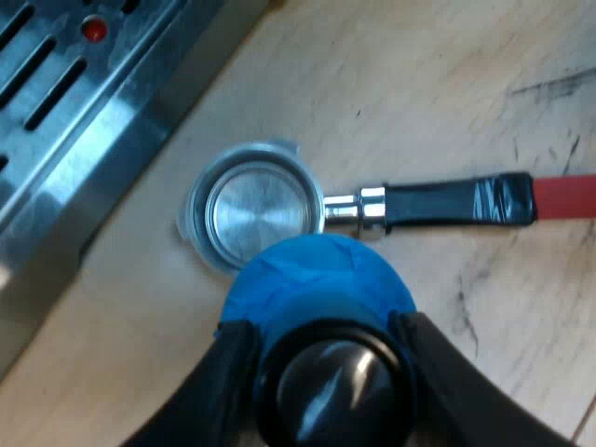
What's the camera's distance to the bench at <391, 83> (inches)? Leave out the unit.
11.8
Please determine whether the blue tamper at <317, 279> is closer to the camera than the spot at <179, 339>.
yes
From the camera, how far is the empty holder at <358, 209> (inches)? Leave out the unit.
10.4
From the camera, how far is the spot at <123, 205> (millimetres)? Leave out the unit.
277
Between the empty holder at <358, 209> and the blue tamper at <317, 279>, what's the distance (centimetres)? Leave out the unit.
13.6
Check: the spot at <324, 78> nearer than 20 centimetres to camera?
no
